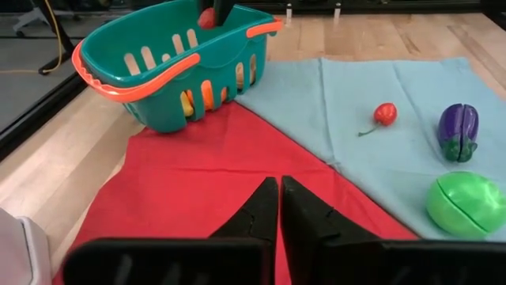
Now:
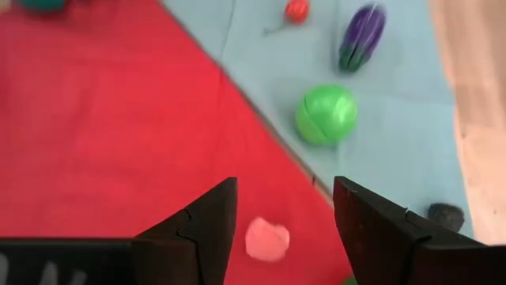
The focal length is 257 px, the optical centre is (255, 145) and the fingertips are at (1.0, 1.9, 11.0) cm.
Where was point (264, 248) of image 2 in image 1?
out of view
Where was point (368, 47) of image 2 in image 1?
[471, 138]
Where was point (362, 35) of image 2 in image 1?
[462, 128]
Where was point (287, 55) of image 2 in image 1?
[388, 151]
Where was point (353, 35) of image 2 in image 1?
[451, 130]
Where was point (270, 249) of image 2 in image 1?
out of view
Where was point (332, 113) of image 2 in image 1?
[484, 200]
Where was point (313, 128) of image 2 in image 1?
[462, 217]
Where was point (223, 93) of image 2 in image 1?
[340, 189]
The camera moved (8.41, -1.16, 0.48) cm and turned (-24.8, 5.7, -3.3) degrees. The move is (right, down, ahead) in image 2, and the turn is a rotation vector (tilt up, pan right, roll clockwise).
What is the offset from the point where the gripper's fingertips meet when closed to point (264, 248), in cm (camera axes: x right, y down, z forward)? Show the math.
In image 1: out of view, so can't triangulate
Depth by eye ≈ 17.0 cm
Right of the camera = (x - centre x) * depth / focal length = (264 - 255) * 17.0 / 257 = 0.6 cm
Down from the camera = (y - centre y) * depth / focal length = (248 - 145) * 17.0 / 257 = 6.8 cm
From the fingertips = (right, down, depth) - fingertips = (0.6, 6.8, 17.0) - (1.0, 1.9, 11.0) = (-0.4, 4.9, 6.0) cm
Between the fingers? no
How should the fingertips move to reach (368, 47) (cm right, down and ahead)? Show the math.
In image 1: (471, 138)
Lens distortion: small
Without the rotation = (471, 138) rotated by (24.8, -5.7, 3.3) degrees = (452, 36)
Disparity in x = 452 - 368 = 84 px
Pixels from centre = 452 - 255 = 197 px
Depth = (focal length * move right - pixels from centre * move ahead) / disparity = (257 * 8.41 - 197 * 0.48) / 84 = (2161.37 - 94.56) / 84 = 2066.81 / 84 = 24.6 cm
Right of the camera ≈ 11.0 cm
Down from the camera ≈ -9.4 cm
From the fingertips = (right, down, depth) - fingertips = (11.0, -9.4, 24.6) - (1.0, 1.9, 11.0) = (10.0, -11.3, 13.6) cm
Between the fingers? no
